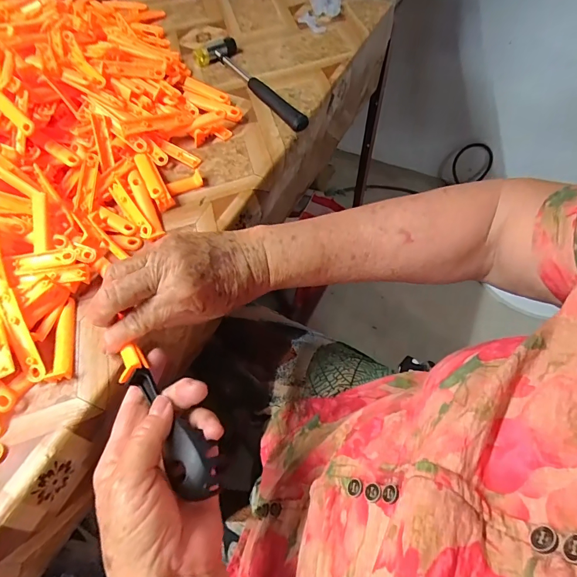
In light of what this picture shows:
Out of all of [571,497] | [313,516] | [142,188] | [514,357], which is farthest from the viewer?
[142,188]

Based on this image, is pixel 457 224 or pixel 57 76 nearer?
pixel 457 224

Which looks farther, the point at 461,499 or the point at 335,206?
the point at 335,206

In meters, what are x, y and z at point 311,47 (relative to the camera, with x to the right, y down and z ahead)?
(0.035, -0.361, 0.587)

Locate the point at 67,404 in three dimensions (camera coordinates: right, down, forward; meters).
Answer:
(-0.163, 0.085, 0.287)

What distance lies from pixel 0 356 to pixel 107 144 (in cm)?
23.9

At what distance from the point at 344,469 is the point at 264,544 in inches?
4.20

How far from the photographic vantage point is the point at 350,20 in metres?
0.64

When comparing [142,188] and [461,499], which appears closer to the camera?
[461,499]

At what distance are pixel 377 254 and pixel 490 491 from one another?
18.3 centimetres

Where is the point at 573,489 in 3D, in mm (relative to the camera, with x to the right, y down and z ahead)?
(126, 89, 174)

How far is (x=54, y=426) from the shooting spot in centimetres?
27.9

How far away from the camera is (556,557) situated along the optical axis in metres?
0.16

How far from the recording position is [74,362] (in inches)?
12.00

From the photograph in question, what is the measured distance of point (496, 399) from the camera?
0.683 feet

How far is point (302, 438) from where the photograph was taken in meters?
0.40

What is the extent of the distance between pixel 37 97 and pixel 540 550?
538 millimetres

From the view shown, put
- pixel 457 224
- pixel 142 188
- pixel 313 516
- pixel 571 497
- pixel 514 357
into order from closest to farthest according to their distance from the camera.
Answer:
pixel 571 497, pixel 514 357, pixel 313 516, pixel 457 224, pixel 142 188

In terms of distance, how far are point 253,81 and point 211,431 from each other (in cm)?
44.4

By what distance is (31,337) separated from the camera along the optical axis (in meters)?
0.30

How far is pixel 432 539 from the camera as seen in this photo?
0.556ft

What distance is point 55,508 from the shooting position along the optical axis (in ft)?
0.94
